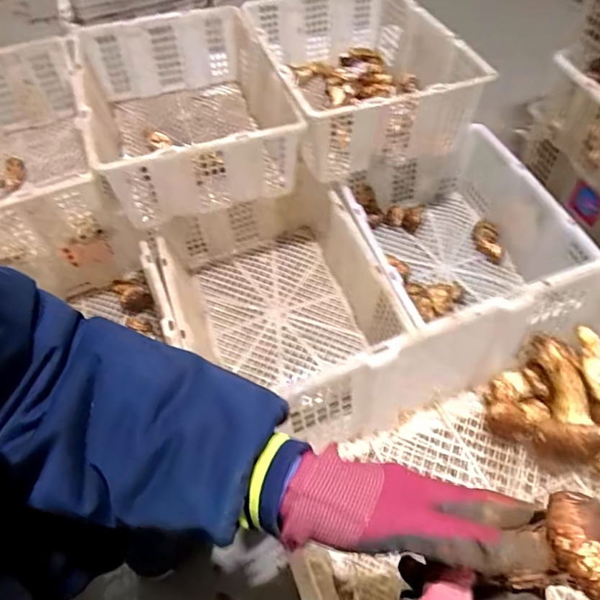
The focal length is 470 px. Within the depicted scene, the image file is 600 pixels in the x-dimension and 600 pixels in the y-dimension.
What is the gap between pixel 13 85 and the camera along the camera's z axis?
38.84 inches

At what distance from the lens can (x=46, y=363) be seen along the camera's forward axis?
11.91 inches

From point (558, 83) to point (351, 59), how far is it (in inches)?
18.61

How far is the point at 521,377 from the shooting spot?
0.587m

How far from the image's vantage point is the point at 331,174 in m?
0.920

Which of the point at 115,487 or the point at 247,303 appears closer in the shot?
the point at 115,487

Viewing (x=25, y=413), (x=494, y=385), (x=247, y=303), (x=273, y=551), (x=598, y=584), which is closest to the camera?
(x=598, y=584)

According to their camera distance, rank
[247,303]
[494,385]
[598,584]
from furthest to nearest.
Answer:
[247,303], [494,385], [598,584]

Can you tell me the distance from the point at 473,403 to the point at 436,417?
5.3 cm

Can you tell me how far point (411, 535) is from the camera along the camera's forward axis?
260mm

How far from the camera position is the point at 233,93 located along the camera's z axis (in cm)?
113.7

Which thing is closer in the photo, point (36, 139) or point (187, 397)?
point (187, 397)

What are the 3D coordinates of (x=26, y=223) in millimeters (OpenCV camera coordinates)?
(-465, -130, 791)

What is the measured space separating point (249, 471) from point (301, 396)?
19.0 cm

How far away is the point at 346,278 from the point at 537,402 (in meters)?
0.540

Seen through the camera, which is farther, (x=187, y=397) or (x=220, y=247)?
(x=220, y=247)

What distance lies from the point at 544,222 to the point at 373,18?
668 millimetres

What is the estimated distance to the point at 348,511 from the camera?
0.270 metres

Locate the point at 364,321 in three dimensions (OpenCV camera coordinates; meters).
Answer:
(0.145, 0.049, 1.045)

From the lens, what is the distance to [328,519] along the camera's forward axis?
0.889 ft

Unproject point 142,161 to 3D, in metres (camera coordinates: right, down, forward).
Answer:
(-0.250, -0.219, 0.740)

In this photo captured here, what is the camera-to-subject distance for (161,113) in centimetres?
109.3

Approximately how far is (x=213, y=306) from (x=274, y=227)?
228mm
